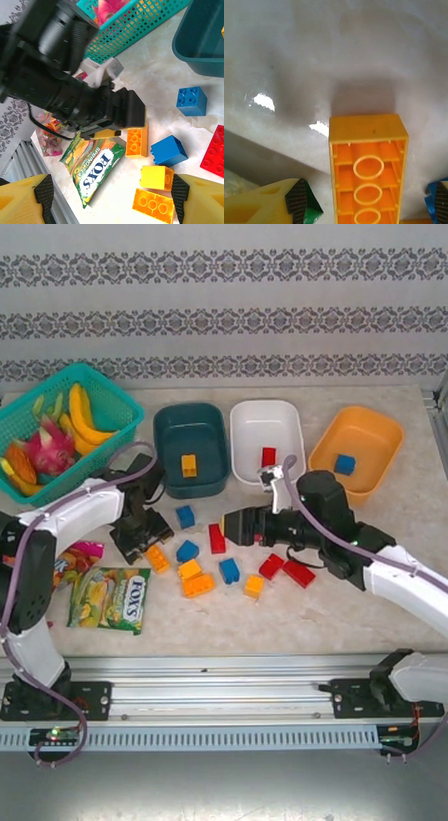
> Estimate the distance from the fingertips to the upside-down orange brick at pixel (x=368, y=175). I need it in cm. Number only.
1.0
